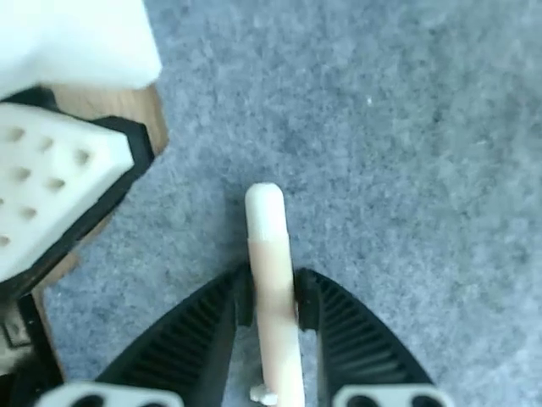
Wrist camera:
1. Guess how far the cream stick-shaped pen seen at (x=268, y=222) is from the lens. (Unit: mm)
111 millimetres
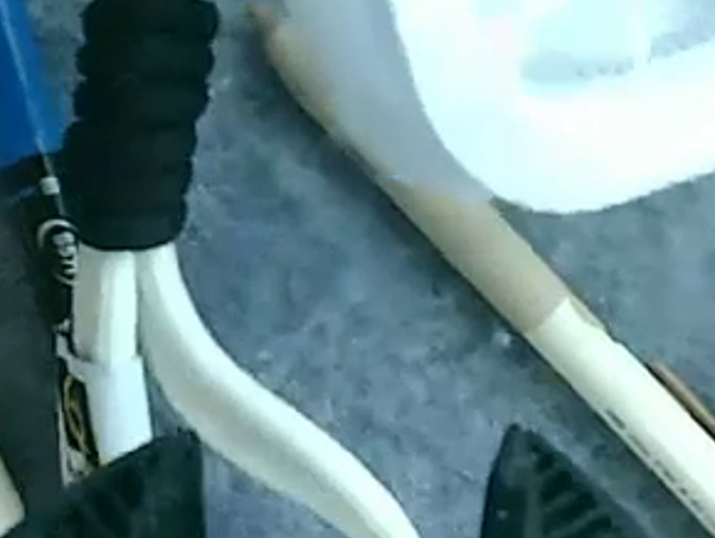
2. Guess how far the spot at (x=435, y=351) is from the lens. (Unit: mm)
185 millimetres
